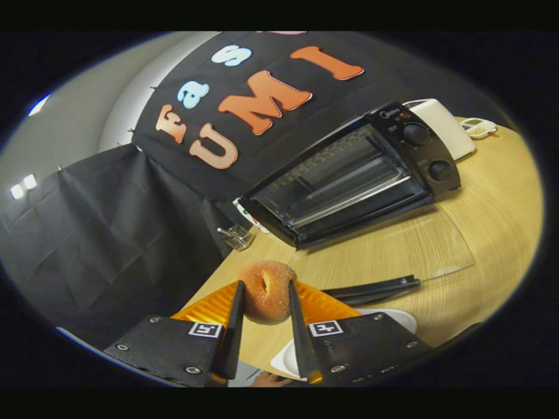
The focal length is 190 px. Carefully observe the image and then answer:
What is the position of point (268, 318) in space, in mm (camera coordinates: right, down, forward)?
(-6, 86, 111)

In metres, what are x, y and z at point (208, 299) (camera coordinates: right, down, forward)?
(-0.044, 0.066, 0.102)

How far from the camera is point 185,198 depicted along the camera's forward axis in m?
1.213

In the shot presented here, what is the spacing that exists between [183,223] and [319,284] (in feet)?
3.622

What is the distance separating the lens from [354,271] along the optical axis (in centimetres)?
27.0

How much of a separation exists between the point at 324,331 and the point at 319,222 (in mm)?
325

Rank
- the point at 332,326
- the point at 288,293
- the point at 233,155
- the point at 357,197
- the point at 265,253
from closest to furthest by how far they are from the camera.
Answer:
the point at 332,326, the point at 288,293, the point at 357,197, the point at 265,253, the point at 233,155

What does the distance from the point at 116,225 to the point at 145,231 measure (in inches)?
7.71

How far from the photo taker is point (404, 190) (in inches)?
10.22

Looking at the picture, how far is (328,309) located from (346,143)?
0.252 m

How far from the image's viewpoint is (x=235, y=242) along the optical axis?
82.0 cm

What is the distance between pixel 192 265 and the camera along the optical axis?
108.3cm

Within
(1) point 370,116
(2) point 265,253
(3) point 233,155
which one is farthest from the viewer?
(3) point 233,155

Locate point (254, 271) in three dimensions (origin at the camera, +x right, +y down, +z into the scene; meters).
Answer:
(-0.020, 0.058, 0.146)

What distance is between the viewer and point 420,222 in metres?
0.231

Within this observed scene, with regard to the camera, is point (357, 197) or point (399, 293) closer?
point (399, 293)

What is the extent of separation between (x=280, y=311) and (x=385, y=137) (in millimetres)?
260

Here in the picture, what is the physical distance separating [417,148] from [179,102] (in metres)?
1.120

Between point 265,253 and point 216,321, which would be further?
point 265,253

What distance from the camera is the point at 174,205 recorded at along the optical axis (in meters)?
1.158

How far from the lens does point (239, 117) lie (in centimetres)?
80.4

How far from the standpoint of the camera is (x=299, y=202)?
1.508ft

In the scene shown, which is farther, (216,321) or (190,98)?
(190,98)
